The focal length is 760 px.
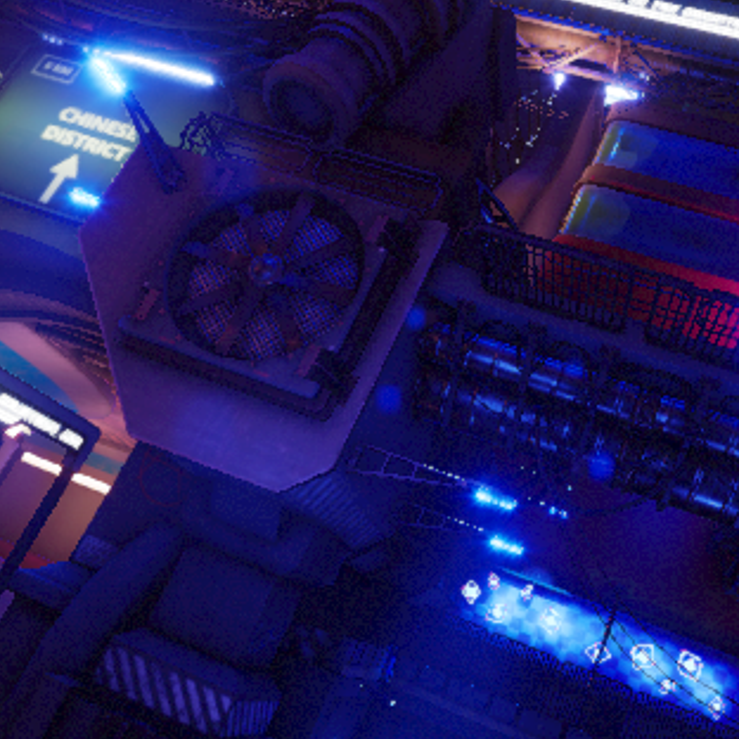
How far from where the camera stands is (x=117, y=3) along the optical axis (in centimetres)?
2787

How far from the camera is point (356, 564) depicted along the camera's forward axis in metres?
24.4

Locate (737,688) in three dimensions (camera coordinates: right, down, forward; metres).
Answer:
(14.58, 12.58, 27.69)

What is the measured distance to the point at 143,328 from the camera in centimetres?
1463

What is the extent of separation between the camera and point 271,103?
2138 centimetres

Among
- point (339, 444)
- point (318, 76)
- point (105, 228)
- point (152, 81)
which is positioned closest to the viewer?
point (339, 444)

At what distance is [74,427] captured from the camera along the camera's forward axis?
1615cm

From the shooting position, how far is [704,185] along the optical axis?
126 feet

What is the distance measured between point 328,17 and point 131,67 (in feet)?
24.3

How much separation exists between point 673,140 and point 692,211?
4.88 metres

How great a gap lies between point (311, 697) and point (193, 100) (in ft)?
57.3

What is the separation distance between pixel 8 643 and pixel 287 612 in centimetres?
644

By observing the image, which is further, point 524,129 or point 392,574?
point 524,129

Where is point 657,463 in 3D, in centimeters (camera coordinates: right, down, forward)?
(606, 195, 1501)

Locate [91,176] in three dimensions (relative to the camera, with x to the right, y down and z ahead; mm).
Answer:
(-7782, -5595, 23807)

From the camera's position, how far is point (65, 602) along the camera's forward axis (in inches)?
729

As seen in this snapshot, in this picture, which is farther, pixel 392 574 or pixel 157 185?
pixel 392 574

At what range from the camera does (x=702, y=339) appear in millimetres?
13807

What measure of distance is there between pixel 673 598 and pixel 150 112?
1048 inches

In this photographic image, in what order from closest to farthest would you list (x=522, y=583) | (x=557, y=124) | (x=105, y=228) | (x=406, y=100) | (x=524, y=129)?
(x=105, y=228) < (x=406, y=100) < (x=522, y=583) < (x=557, y=124) < (x=524, y=129)

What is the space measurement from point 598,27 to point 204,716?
41.5m

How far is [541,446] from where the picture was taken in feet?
52.7

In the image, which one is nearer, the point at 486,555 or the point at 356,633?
the point at 356,633
